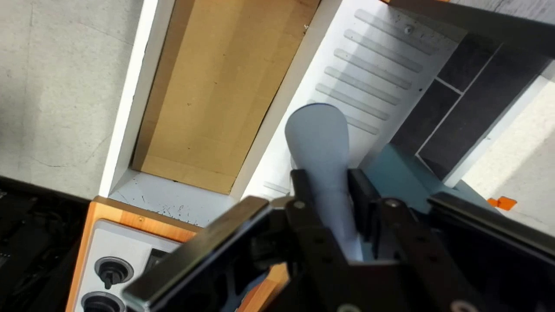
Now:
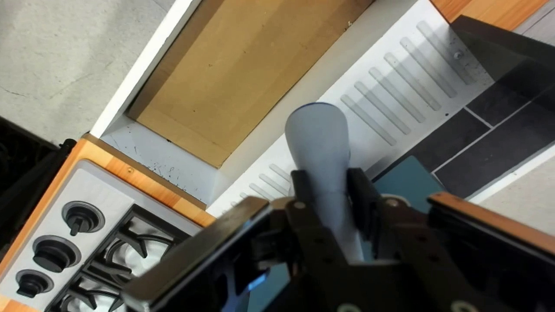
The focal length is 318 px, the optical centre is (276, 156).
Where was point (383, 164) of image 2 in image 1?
[372, 156]
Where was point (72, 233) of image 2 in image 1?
[106, 286]
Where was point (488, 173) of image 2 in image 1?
[464, 143]
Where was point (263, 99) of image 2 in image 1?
[248, 119]
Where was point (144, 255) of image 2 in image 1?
hidden
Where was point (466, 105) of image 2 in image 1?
[437, 75]
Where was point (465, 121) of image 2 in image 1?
[438, 91]
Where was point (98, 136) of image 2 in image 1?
[106, 195]
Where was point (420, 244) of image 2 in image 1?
on the gripper
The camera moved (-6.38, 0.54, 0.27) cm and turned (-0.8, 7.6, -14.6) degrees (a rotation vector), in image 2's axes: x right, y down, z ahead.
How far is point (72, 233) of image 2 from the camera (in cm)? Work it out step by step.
Match in image 1: (106, 286)
Lens distortion: small
Without the rotation = (106, 286) rotated by (0.8, -7.6, 14.6) degrees = (18, 236)
Parallax in x = 18 − 72 = -54 px
Pixels from centre = 18 − 276 = -258 px
Depth = (focal length × move right − pixels from centre × move ahead) ÷ parallax = (318 × (-6.38) − (-258) × 0.27) ÷ (-54) = (-2028.84 − (-69.66)) ÷ (-54) = -1959.18 ÷ (-54) = 36.3 cm
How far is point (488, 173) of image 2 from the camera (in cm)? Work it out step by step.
Match in image 1: (464, 143)
Lens distortion: small
Without the rotation = (464, 143) rotated by (0.8, -7.6, 14.6) degrees = (409, 179)
Parallax in x = 409 − 488 = -79 px
Pixels from centre = 409 − 276 = 133 px
Depth = (focal length × move right − pixels from centre × move ahead) ÷ parallax = (318 × (-6.38) − 133 × 0.27) ÷ (-79) = (-2028.84 − 35.91) ÷ (-79) = -2064.75 ÷ (-79) = 26.1 cm
